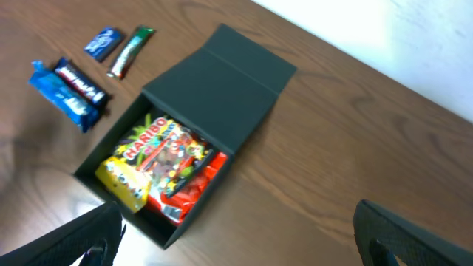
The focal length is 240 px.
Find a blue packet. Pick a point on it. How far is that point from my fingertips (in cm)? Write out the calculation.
Where the fingertips would meet: pixel (233, 219), depth ≈ 9.5 cm
Blue packet: pixel (79, 110), depth ≈ 45.8 cm
Ahead = object depth - fingertip depth = 45.8 - 9.5 = 36.3 cm
Right of the fingertips ≈ -29.8 cm
Down from the fingertips ≈ -7.6 cm
Distance = √(ahead² + right² + down²) = √(36.3² + (-29.8)² + (-7.6)²) = 47.6 cm
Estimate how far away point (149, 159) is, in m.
0.41
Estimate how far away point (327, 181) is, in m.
0.46
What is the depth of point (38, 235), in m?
0.44
